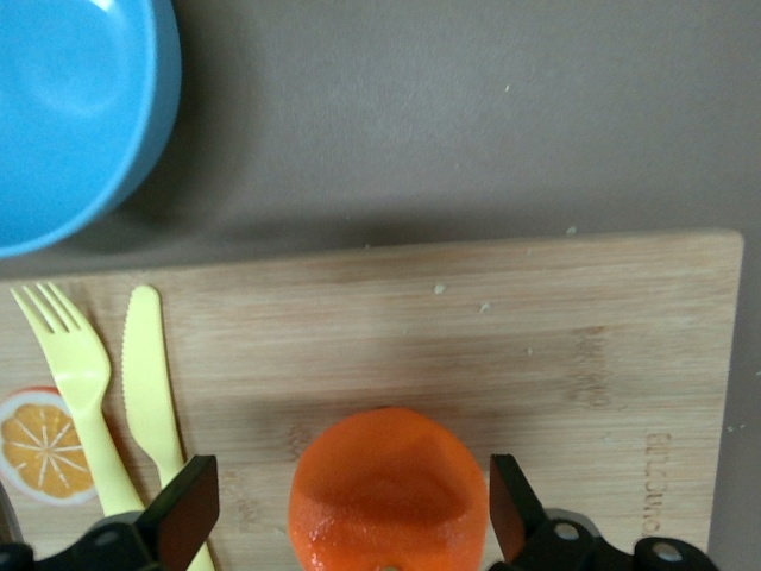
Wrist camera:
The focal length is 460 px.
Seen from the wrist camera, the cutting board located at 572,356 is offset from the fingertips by 8.7 centimetres right.
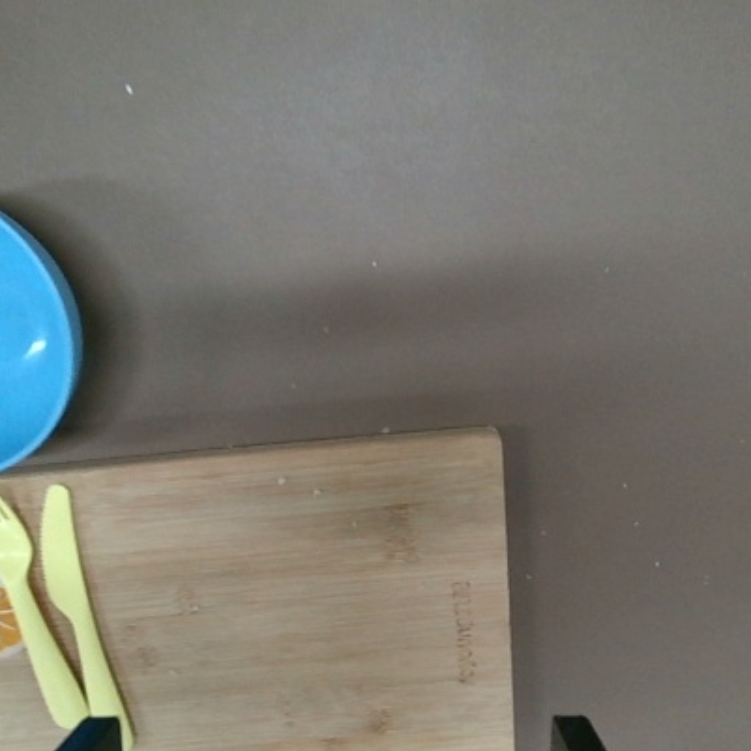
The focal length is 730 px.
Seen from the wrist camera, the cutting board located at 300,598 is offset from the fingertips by 3.7 centimetres left.
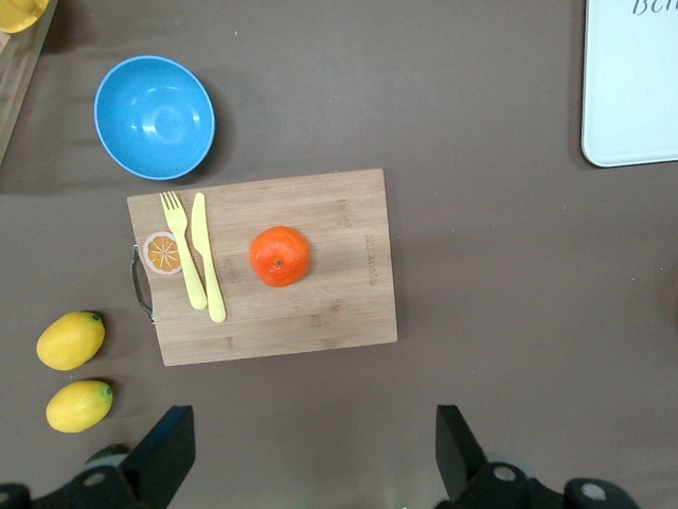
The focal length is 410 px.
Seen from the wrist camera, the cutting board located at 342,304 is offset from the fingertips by 1.0 centimetres right.
